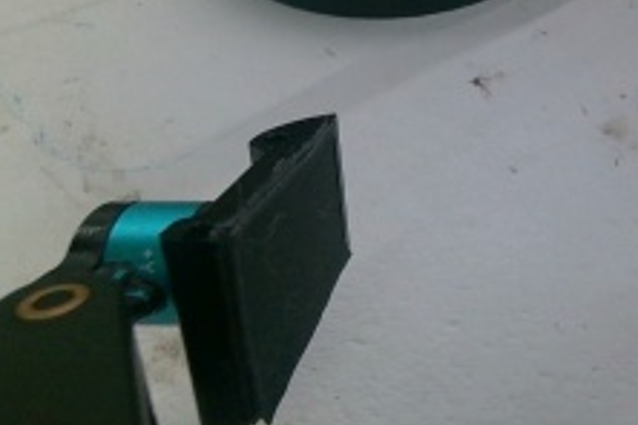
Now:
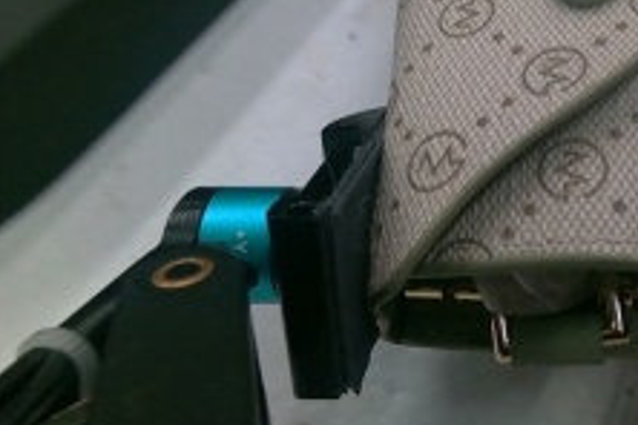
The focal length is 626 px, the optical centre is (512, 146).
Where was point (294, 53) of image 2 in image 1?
out of view
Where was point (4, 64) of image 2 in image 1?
out of view
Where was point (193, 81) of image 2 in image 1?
out of view
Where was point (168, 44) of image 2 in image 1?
out of view
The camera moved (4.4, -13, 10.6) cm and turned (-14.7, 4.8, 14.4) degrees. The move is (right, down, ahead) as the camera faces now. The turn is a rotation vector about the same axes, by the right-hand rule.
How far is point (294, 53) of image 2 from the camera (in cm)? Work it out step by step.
Match in image 1: out of view, so can't triangulate
Depth ~ 15.1 cm
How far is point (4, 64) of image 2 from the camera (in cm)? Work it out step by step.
Match in image 1: out of view, so can't triangulate
Depth ~ 11.4 cm
